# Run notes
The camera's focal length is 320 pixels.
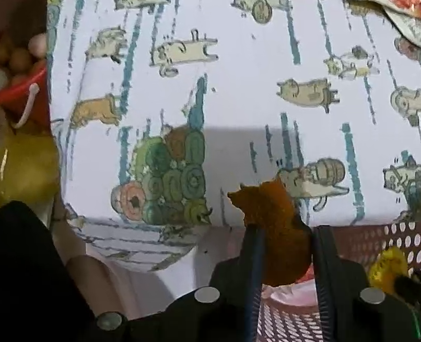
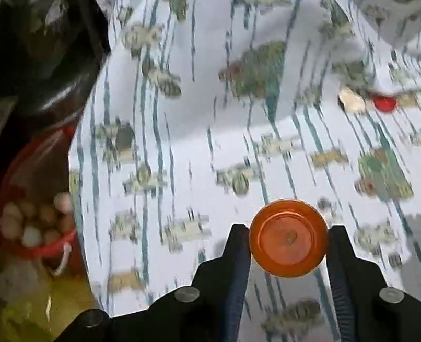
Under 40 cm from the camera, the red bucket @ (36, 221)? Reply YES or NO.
NO.
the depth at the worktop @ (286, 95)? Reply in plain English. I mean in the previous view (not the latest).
It's roughly 22.3 cm from the lens.
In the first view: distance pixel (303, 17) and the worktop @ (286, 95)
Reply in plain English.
About 8.2 cm, straight-line.
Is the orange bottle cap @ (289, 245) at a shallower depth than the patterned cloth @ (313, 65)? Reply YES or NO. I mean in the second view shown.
YES.
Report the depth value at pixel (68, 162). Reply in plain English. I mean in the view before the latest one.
Maybe 21.5 cm.
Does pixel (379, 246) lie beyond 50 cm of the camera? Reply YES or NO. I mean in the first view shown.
NO.
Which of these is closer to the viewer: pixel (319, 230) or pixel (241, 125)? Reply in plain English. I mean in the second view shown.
It looks like pixel (319, 230) is nearer.
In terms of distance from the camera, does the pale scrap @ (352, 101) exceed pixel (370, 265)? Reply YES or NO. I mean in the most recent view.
YES.
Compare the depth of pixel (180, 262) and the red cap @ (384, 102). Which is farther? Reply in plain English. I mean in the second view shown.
It's the red cap @ (384, 102).
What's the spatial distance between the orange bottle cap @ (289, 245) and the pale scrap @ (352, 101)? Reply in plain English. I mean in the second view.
approx 31.8 cm
